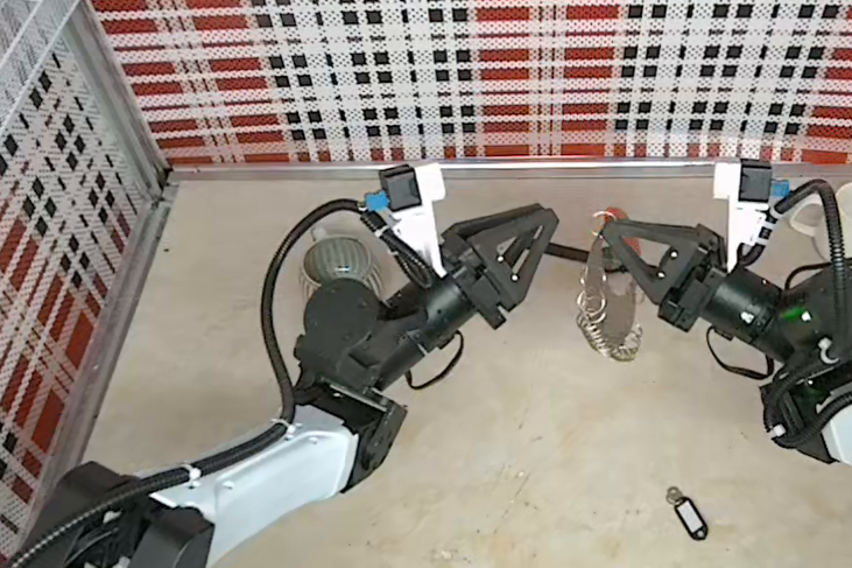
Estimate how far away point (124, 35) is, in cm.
110.9
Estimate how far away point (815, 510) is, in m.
0.922
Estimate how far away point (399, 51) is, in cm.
115.2
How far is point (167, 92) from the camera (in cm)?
118.6
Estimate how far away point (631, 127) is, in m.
1.271
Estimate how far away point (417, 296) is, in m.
0.693
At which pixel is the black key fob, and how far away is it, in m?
(684, 507), 0.908 m
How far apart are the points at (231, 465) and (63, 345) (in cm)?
64.6
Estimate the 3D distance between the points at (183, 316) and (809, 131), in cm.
91.1
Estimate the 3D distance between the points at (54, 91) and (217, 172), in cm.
28.4
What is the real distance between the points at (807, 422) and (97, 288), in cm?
92.2
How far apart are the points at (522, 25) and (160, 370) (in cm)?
62.9
